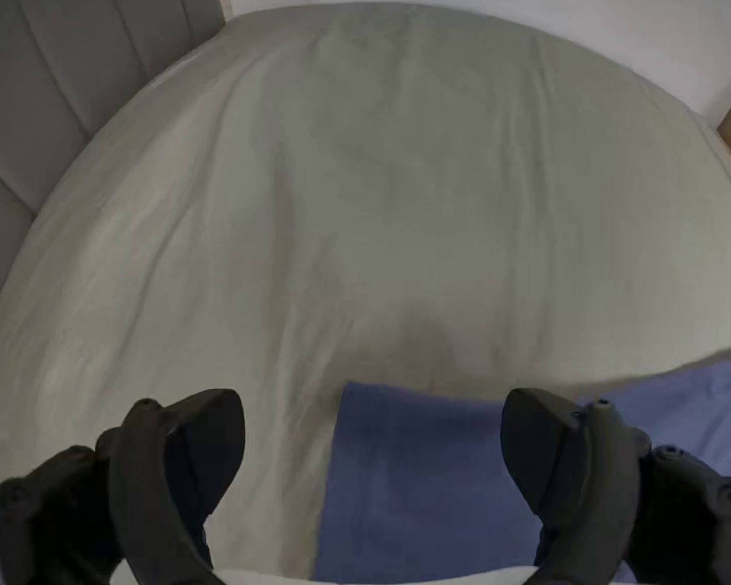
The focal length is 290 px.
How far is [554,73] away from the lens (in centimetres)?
26.5

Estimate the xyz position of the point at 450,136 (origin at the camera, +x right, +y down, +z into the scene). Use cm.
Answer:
(6.7, -12.3, 20.1)

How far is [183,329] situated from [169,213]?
0.097 m

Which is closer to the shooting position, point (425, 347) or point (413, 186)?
point (425, 347)

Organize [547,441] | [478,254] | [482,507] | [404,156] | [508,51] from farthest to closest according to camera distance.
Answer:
[508,51] > [404,156] > [478,254] > [482,507] > [547,441]

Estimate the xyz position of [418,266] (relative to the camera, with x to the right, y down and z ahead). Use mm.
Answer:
(29, -14, 157)

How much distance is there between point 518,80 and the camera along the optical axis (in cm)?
24.7

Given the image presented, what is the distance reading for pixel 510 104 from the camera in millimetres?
222

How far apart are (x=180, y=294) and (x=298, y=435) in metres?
0.109

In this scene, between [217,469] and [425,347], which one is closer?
[217,469]

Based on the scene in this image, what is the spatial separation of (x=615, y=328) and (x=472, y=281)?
0.103 metres

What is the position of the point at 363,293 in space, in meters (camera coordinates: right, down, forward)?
(-0.001, 0.000, 0.152)

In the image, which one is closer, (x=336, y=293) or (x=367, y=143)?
(x=336, y=293)

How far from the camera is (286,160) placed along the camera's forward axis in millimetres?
194

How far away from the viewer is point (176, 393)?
13.2 centimetres

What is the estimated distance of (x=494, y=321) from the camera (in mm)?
143

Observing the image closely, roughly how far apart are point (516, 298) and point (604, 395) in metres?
0.081

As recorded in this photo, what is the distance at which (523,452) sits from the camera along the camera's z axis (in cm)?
7.9

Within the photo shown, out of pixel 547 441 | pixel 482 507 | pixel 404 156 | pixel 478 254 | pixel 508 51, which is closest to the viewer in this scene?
pixel 547 441

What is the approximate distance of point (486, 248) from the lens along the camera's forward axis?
0.524ft

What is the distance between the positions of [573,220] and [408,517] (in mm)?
208

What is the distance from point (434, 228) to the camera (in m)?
0.166
